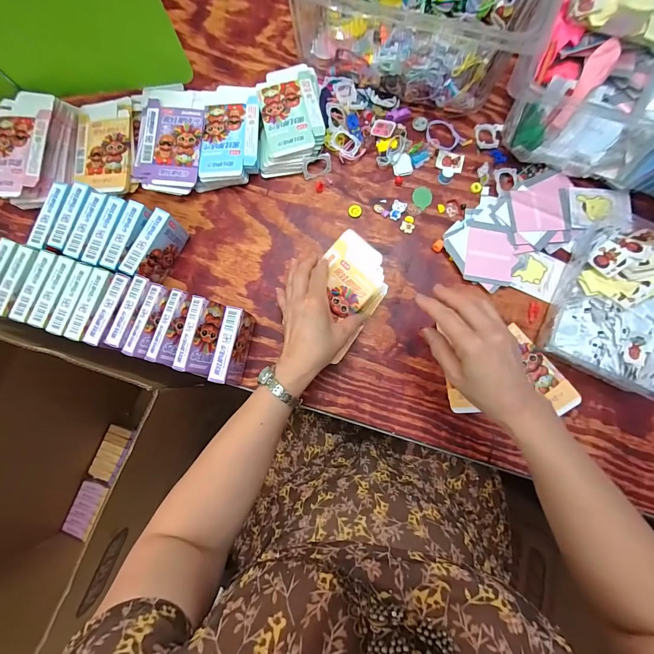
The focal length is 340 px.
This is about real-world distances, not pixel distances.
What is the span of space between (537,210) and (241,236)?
1.420 feet

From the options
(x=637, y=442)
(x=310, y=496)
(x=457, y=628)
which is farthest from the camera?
(x=637, y=442)

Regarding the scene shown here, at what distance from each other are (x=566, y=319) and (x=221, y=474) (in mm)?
464

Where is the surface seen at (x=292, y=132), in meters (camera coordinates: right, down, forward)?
(-0.049, -0.279, 0.496)

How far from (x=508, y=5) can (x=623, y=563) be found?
2.321 feet

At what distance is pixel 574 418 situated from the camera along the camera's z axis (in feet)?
1.490

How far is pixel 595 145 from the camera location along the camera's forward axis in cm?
48.6

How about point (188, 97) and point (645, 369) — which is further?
point (188, 97)

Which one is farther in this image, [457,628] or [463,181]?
[463,181]

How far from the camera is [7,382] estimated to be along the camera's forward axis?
611 mm

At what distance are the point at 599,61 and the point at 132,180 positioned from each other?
0.656 metres

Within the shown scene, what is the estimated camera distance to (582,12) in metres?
0.452

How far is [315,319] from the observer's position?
379 mm

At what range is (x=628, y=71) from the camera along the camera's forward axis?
1.568 feet

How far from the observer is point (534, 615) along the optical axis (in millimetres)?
226

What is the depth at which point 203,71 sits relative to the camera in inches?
22.06

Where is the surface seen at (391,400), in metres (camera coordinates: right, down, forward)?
(0.085, 0.097, 0.459)

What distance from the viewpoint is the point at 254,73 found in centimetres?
56.0

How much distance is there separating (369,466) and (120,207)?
1.495ft

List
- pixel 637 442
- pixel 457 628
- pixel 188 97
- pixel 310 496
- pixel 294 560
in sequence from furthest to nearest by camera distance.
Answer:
pixel 188 97 → pixel 637 442 → pixel 310 496 → pixel 294 560 → pixel 457 628

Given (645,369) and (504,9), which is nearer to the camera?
(645,369)

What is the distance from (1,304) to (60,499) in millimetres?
694

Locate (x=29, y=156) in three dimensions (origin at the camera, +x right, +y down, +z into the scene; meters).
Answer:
(-0.419, -0.239, 0.485)
